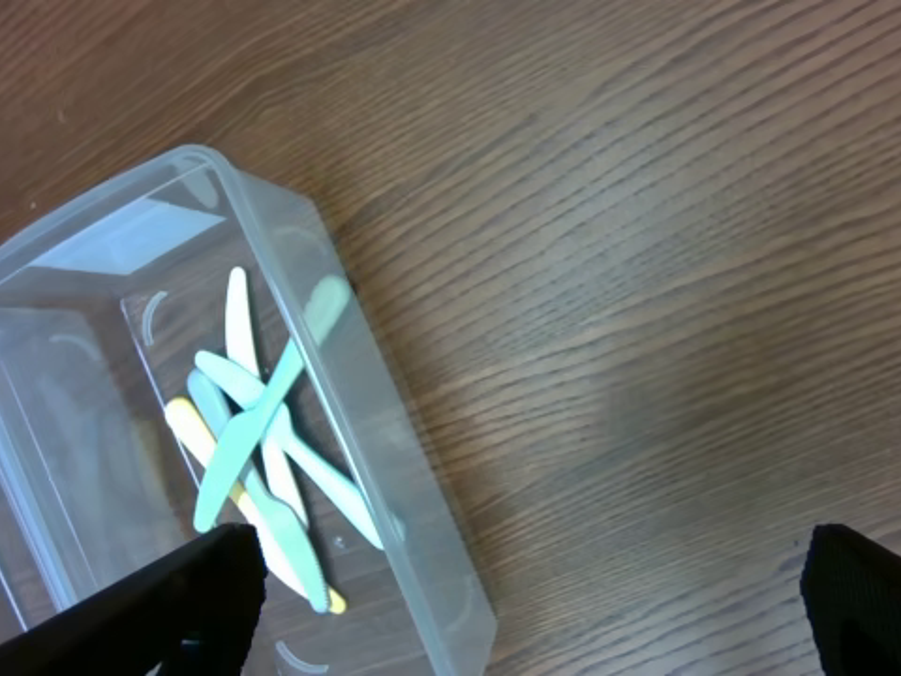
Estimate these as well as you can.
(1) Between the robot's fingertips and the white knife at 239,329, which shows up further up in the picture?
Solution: the white knife at 239,329
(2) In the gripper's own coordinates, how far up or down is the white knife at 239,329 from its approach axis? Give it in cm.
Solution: 8.4 down
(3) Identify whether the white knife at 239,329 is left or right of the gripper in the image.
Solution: left
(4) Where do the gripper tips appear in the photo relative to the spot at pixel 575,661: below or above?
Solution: above
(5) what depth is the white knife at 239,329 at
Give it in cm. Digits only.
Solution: 38.2
